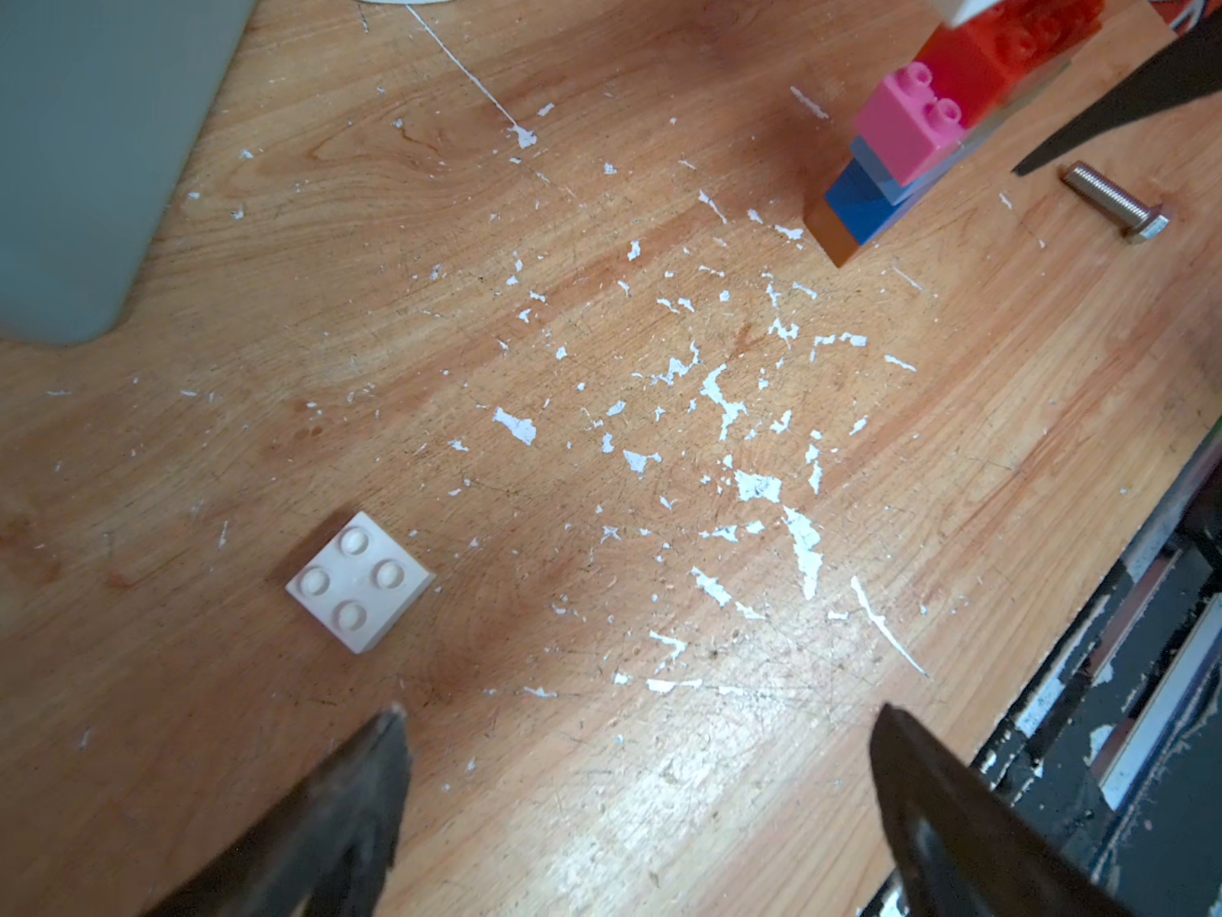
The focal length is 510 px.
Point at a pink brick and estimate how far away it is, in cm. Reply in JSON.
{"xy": [908, 122], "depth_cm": 18.5}
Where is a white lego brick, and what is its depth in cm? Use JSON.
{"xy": [363, 578], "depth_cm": 17.4}
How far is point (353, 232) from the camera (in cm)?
22.5
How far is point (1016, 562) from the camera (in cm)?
25.9
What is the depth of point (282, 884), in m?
0.064
